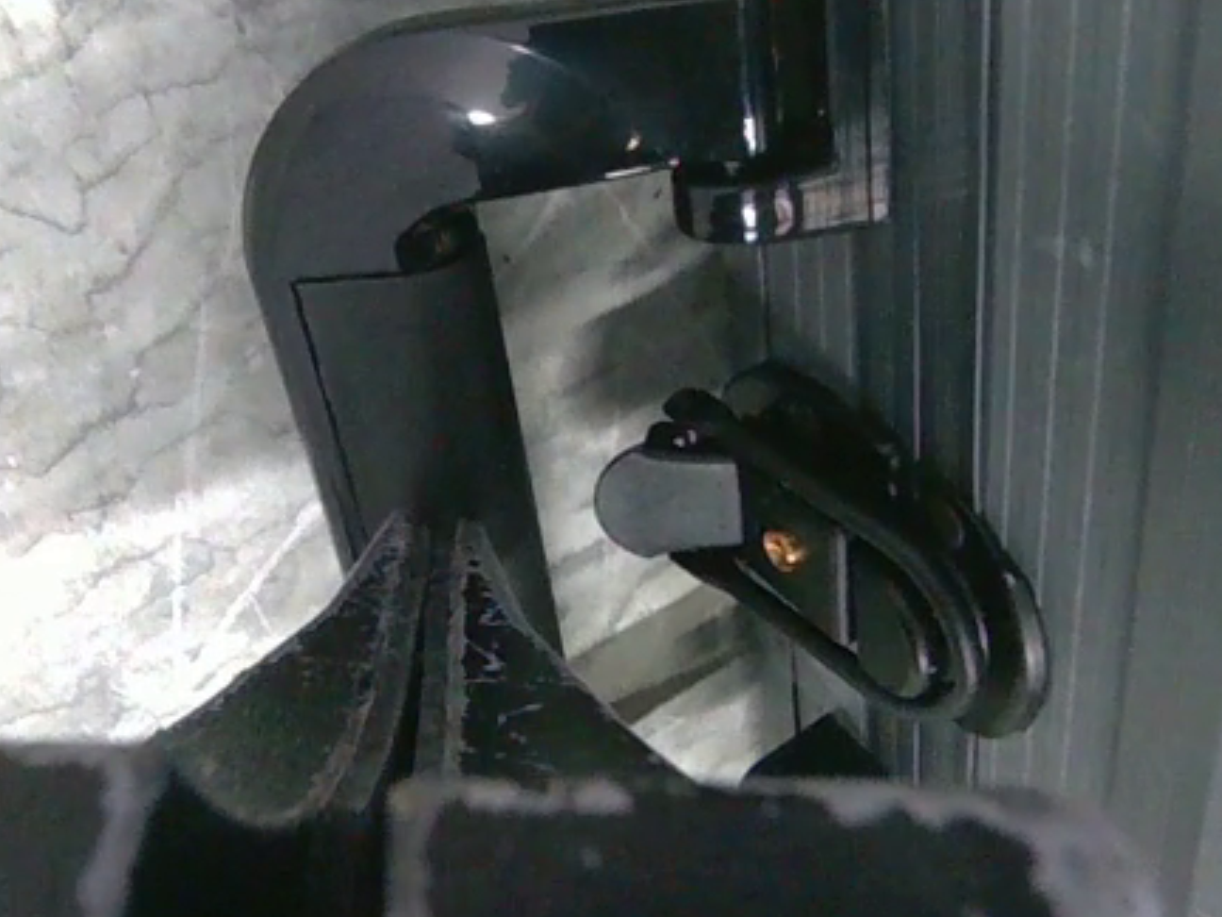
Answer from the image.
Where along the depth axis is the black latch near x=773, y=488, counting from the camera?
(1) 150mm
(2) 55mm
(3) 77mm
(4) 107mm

1

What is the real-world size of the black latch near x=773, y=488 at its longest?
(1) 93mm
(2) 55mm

2

